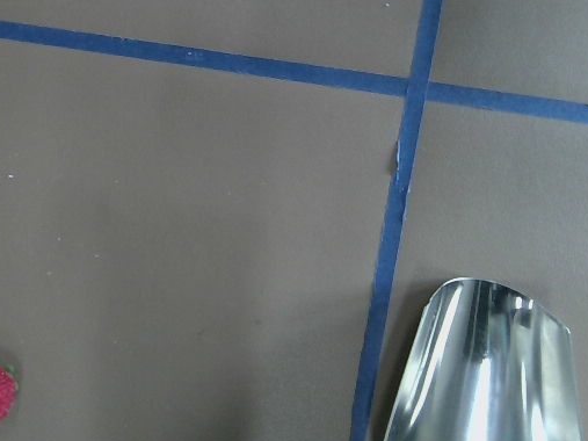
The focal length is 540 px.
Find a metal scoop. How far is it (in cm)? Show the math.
Location: (483, 364)
Opposite edges: (406, 361), (573, 361)
Size in the image = 573 - 406 = 167 px
Real size ≈ 8.3 cm
Distance from the camera = focal length * real size / size in the image = 540 * 8.3 / 167 = 26.8 cm
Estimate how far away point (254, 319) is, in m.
0.29
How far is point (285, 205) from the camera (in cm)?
28.9
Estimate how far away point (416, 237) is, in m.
0.28
